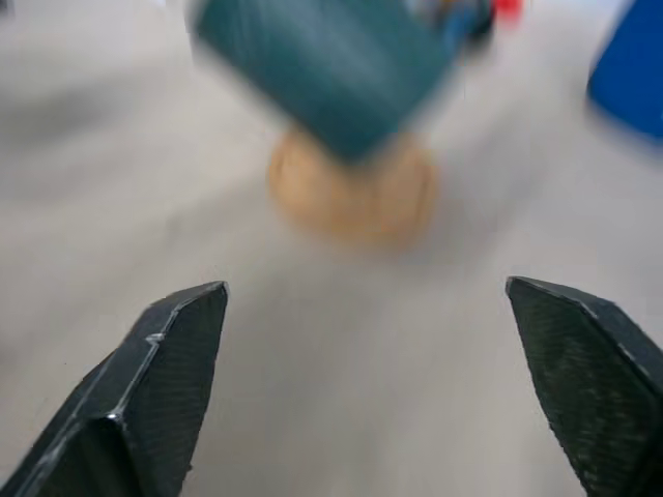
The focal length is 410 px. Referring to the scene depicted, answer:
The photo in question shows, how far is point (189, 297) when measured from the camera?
0.078 metres

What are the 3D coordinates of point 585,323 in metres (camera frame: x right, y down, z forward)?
(0.046, 0.013, 0.071)

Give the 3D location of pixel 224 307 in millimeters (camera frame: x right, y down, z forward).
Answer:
(-24, 14, 98)

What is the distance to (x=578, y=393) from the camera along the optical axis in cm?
7.3

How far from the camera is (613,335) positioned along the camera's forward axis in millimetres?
66

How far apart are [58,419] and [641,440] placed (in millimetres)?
84

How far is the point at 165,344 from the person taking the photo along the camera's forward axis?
6.7 cm

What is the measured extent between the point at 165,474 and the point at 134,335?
23 millimetres

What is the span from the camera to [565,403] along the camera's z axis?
0.076m

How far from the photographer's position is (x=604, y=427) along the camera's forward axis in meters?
0.066

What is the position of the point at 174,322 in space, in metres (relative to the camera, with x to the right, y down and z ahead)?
(-0.026, 0.013, 0.070)

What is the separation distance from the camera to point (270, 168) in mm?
288

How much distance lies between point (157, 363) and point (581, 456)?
74 mm

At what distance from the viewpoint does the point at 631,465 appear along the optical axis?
6.2 cm

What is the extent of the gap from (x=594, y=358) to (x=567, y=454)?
21mm

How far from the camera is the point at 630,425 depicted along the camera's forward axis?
61mm
